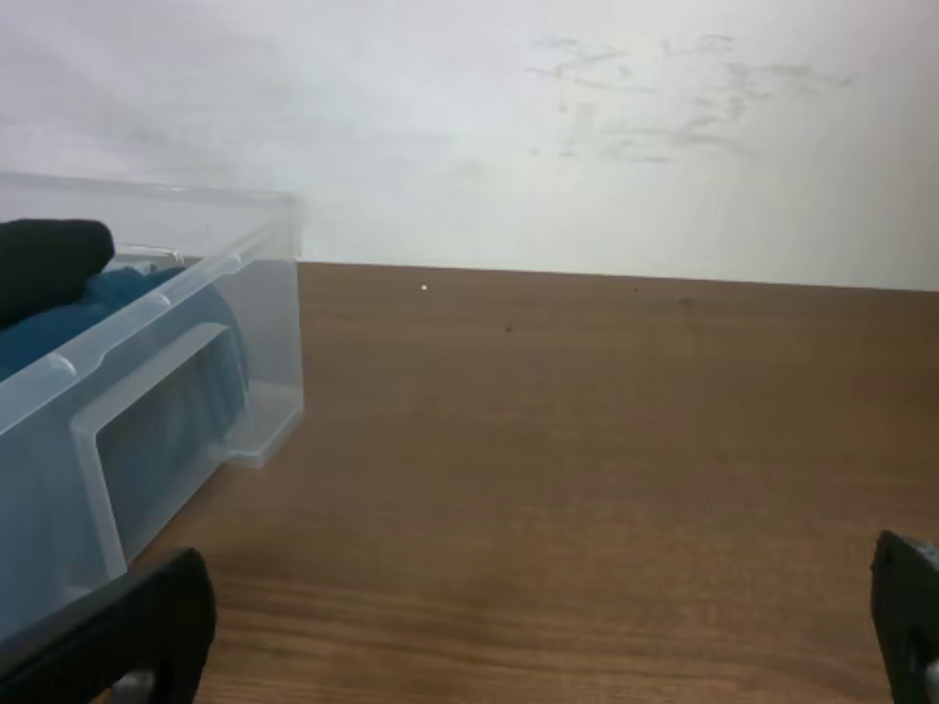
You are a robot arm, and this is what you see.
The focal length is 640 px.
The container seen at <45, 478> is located 0.210 m from the end effector's fingertips.
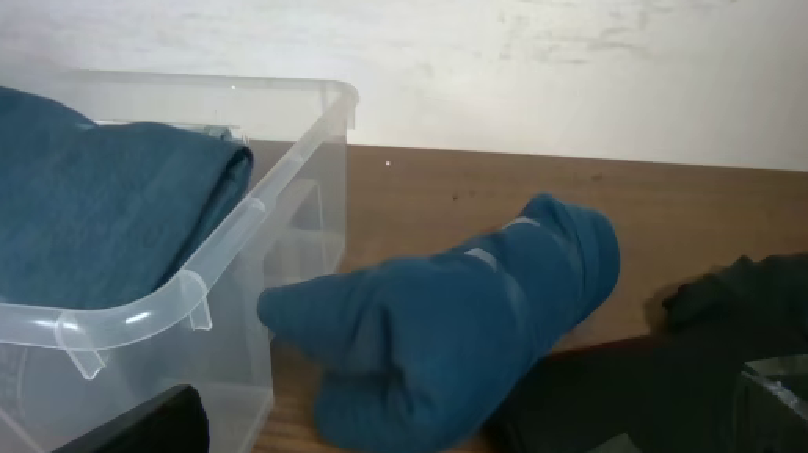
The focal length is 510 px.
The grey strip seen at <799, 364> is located 0.252 m from the end effector's fingertips.
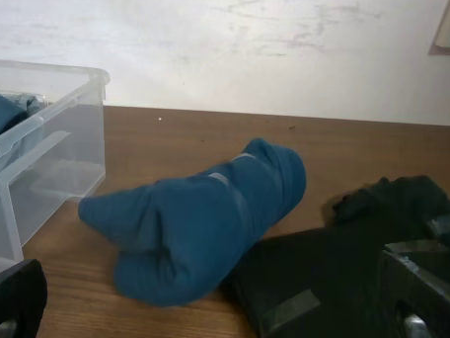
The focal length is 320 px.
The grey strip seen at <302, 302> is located 0.153 m from the end effector's fingertips.
